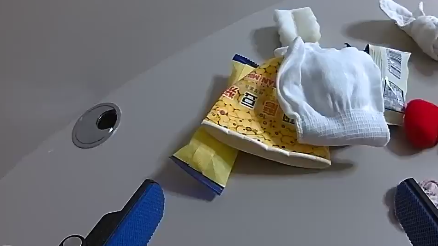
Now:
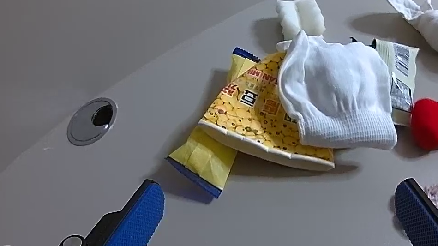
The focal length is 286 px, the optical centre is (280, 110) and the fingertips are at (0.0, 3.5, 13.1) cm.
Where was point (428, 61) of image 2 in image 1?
[420, 64]
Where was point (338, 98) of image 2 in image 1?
[333, 99]
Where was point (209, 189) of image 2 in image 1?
[212, 187]
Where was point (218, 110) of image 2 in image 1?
[219, 111]
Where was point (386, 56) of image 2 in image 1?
[378, 60]
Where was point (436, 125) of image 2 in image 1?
[428, 124]
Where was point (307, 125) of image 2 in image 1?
[304, 124]
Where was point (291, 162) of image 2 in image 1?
[290, 160]
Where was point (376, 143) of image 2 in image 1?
[370, 140]
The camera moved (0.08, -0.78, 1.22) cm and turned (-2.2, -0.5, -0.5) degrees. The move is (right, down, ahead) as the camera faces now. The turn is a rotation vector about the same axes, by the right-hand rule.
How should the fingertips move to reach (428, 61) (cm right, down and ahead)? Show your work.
In image 1: (420, 64)
Lens distortion: too large to triangulate
Estimated depth: about 30.6 cm
Right of the camera: about 17.6 cm
Down from the camera: about -5.9 cm
From the fingertips = (right, down, depth) - fingertips = (17.6, -5.9, 30.6) - (0.0, 3.5, 13.1) = (17.6, -9.4, 17.5) cm
Between the fingers? no
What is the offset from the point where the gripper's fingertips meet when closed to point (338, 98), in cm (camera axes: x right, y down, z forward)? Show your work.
In image 1: (333, 99)
Lens distortion: too large to triangulate
Estimated depth: about 19.8 cm
Right of the camera = (x - centre x) * depth / focal length = (338 - 280) * 19.8 / 286 = 4.0 cm
Down from the camera = (y - centre y) * depth / focal length = (98 - 110) * 19.8 / 286 = -0.8 cm
From the fingertips = (right, down, depth) - fingertips = (4.0, -0.8, 19.8) - (0.0, 3.5, 13.1) = (4.0, -4.3, 6.7) cm
Between the fingers? no
